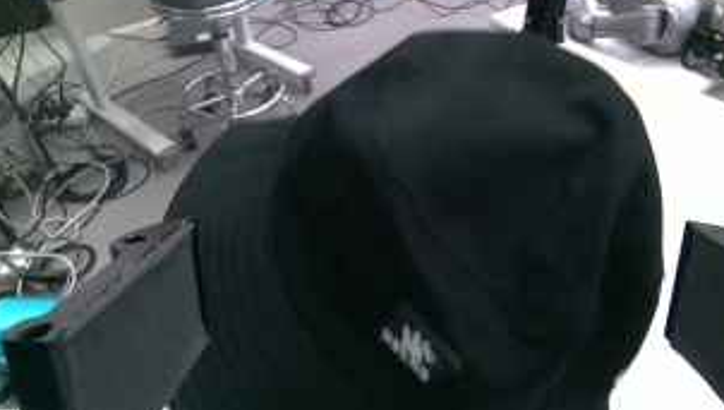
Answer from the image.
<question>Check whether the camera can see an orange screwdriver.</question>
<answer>No.</answer>
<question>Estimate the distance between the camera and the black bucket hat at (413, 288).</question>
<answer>About 18.7 centimeters.</answer>
